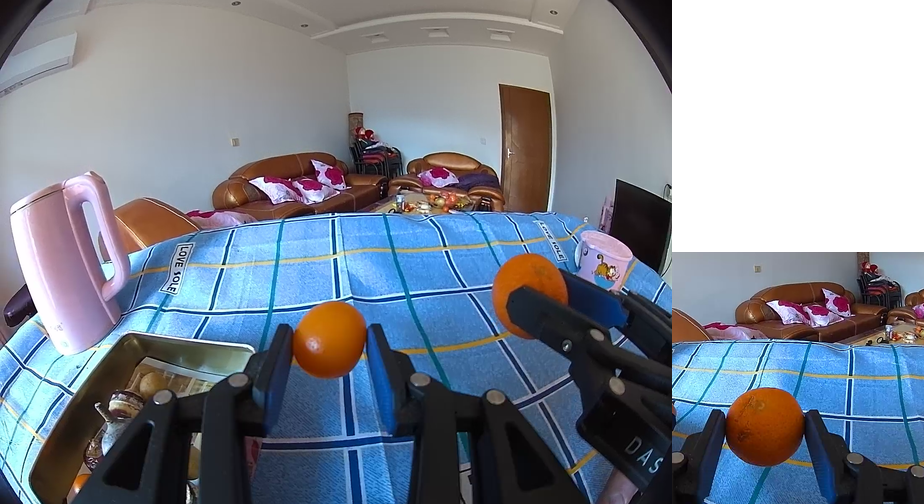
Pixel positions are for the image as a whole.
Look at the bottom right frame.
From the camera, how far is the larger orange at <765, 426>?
Somewhere near 4.2 in.
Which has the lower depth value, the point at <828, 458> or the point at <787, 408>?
The point at <828, 458> sits closer.
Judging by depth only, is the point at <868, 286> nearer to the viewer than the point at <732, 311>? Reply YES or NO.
NO.
